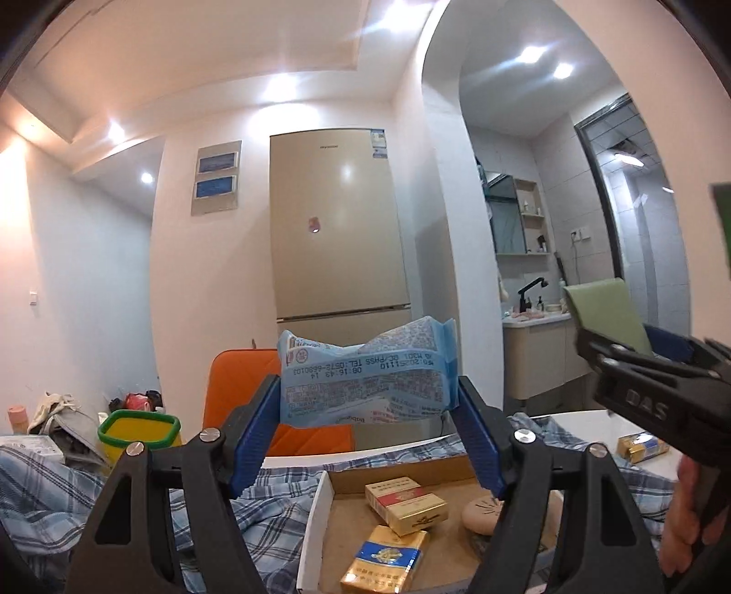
Figure out whether the crinkly blue tissue pack near x=366, y=373 or the open cardboard box near x=320, y=517 is nearer the camera.
=> the crinkly blue tissue pack
I want to know how far pixel x=476, y=209 is from the camera.
=> 4.1 feet
Give me the depth of pixel x=363, y=185.
=> 3.6 feet
delta depth pixel x=534, y=293 vs pixel x=215, y=303?
=> 0.9 feet
Next: pixel x=437, y=356 or pixel x=230, y=83, which is closer to the camera?
=> pixel x=437, y=356
Taking depth into account, what's the distance between pixel x=476, y=209 and the crinkly blue tissue pack near x=366, y=373?
=> 4.5 feet
What's the spatial distance between pixel x=215, y=303 and the open cardboard box near x=320, y=517?
=> 4.9 feet
How much distance separates the camera from pixel x=474, y=201?
=> 4.1 feet
